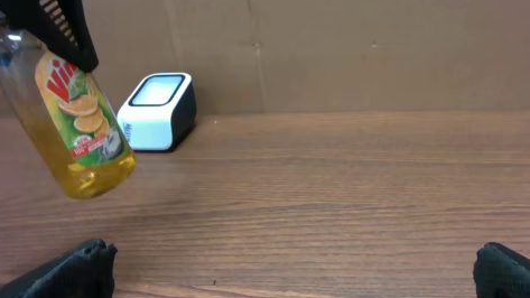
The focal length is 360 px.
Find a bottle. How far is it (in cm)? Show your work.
Location: (57, 100)
Endpoints: (14, 31), (110, 187)
Size in pixels = √((110 - 14)² + (187 - 31)²) = 183 px
Actual size ≈ 12.6 cm
Distance = focal length × actual size / size in pixels = 360 × 12.6 / 183 = 24.8 cm
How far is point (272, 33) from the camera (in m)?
0.595
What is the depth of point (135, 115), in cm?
53.4
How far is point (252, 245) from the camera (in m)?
0.358
